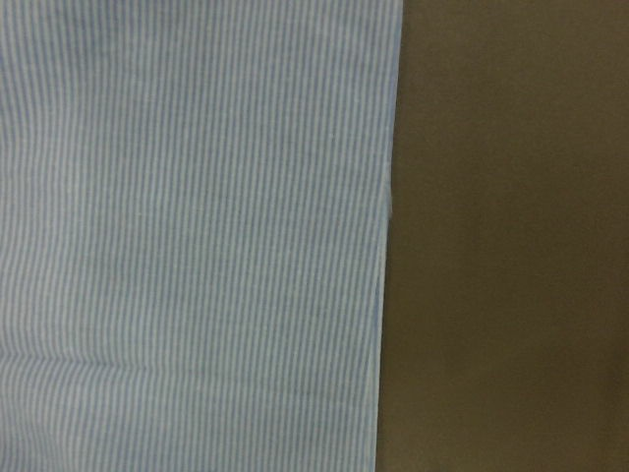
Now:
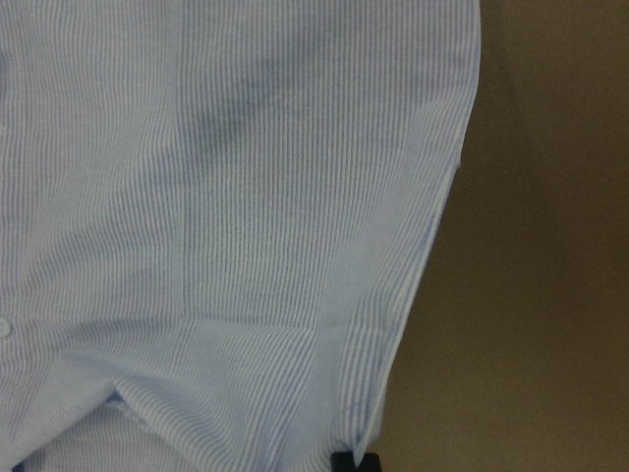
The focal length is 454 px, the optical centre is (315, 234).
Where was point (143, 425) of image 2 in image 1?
out of view
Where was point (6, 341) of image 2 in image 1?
out of view
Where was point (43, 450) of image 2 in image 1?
out of view
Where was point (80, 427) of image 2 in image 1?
out of view
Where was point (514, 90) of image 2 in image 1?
[444, 76]
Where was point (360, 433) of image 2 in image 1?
out of view
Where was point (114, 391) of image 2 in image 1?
out of view
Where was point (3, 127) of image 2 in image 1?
out of view
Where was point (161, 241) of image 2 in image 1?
out of view
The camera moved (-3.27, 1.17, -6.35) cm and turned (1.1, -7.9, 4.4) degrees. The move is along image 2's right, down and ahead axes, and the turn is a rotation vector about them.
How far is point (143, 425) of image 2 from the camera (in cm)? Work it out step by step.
In image 1: out of view, so can't triangulate
Estimated depth ≈ 22.8 cm
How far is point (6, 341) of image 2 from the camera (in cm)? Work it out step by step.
In image 1: out of view, so can't triangulate
Estimated depth ≈ 24.5 cm
